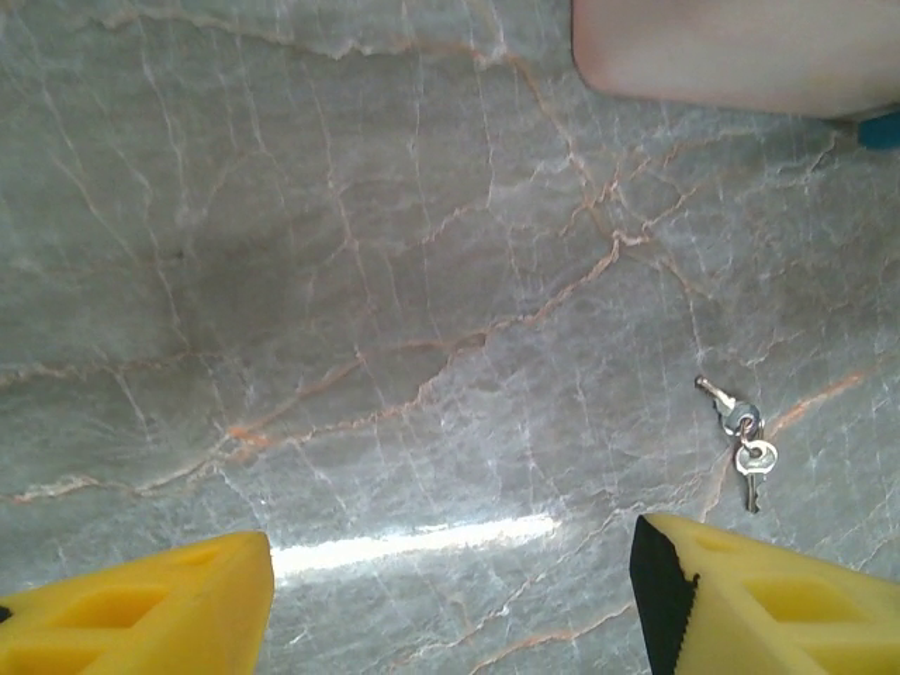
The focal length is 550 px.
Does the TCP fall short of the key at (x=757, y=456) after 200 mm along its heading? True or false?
false
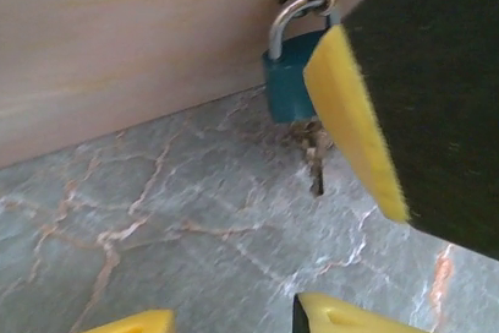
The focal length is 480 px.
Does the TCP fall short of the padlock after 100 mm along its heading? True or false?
false
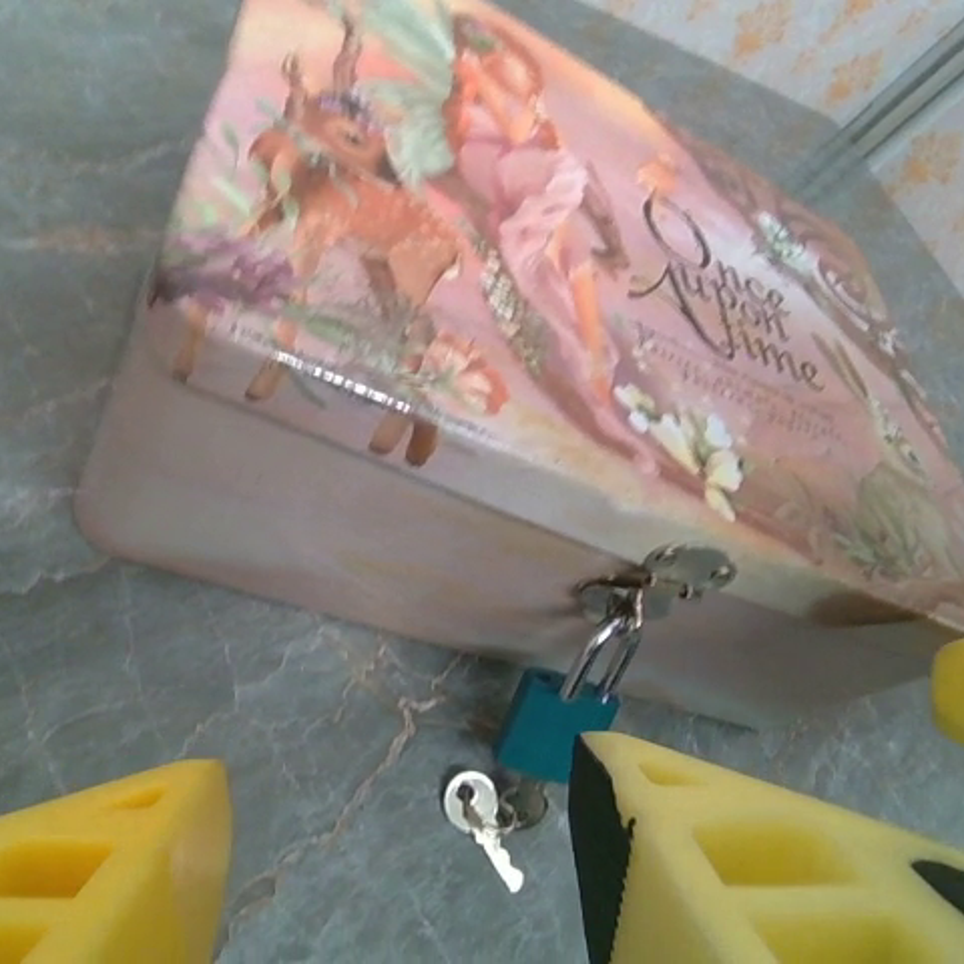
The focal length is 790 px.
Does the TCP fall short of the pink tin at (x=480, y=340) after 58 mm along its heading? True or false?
true
